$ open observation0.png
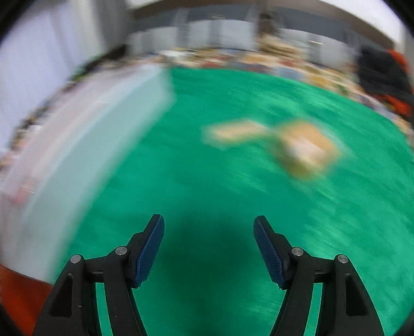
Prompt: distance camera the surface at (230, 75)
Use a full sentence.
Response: The camera sees the surface at (230, 75) at a depth of 0.450 meters.

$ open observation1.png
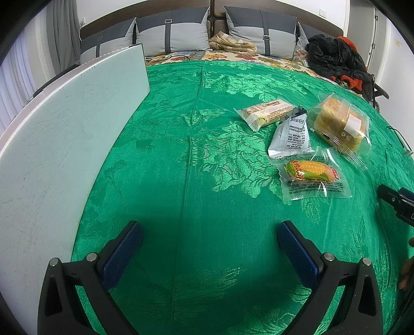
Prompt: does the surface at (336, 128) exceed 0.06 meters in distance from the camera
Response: Yes.

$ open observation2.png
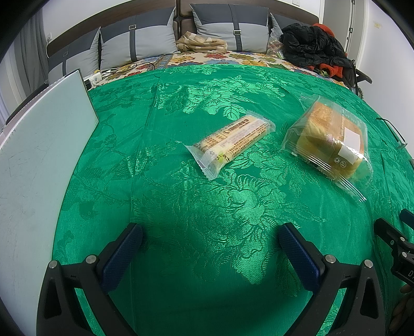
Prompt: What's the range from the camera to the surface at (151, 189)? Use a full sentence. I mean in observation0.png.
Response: The surface at (151, 189) has a depth from the camera of 0.222 meters.

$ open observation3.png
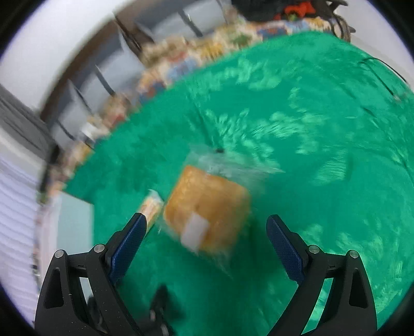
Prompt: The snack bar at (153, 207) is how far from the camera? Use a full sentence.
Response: The distance from the camera to the snack bar at (153, 207) comes out to 0.231 meters.

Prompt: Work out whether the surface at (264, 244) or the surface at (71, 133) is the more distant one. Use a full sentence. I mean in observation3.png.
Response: Depth comparison of the surface at (264, 244) and the surface at (71, 133): the farther is the surface at (71, 133).

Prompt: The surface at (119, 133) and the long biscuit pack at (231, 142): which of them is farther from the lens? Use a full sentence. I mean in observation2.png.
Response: Of the surface at (119, 133) and the long biscuit pack at (231, 142), the one farther from the camera is the surface at (119, 133).

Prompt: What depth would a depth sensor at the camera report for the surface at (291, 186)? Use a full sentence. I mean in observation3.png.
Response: The distance from the camera to the surface at (291, 186) is 0.162 meters.

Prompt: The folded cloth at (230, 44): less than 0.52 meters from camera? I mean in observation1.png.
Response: No.

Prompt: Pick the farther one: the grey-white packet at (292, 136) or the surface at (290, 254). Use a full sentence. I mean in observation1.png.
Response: Of the grey-white packet at (292, 136) and the surface at (290, 254), the one farther from the camera is the grey-white packet at (292, 136).

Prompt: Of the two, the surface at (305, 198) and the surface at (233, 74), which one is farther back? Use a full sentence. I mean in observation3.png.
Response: Given the surface at (305, 198) and the surface at (233, 74), the farther one from the lens is the surface at (233, 74).

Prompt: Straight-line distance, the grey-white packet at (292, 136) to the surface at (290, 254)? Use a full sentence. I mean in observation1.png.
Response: The segment joining the grey-white packet at (292, 136) and the surface at (290, 254) has a length of 0.112 meters.

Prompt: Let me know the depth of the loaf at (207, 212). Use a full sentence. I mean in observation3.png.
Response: The z-distance from the camera to the loaf at (207, 212) is 0.144 meters.

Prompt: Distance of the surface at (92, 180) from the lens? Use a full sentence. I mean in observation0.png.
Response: The photo places the surface at (92, 180) at a depth of 0.218 meters.

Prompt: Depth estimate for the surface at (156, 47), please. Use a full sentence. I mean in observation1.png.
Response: The camera sees the surface at (156, 47) at a depth of 0.795 meters.

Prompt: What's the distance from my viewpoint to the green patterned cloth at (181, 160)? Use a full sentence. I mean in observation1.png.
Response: From the lens, the green patterned cloth at (181, 160) is about 0.151 meters away.

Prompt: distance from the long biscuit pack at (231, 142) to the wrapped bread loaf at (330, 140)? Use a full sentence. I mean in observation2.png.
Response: A straight line from the long biscuit pack at (231, 142) to the wrapped bread loaf at (330, 140) would be 0.093 meters long.

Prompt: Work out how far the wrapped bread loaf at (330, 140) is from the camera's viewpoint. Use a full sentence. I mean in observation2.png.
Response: The distance from the camera to the wrapped bread loaf at (330, 140) comes out to 0.110 meters.

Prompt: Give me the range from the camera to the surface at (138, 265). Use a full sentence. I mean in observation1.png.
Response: The distance between the lens and the surface at (138, 265) is 0.093 meters.

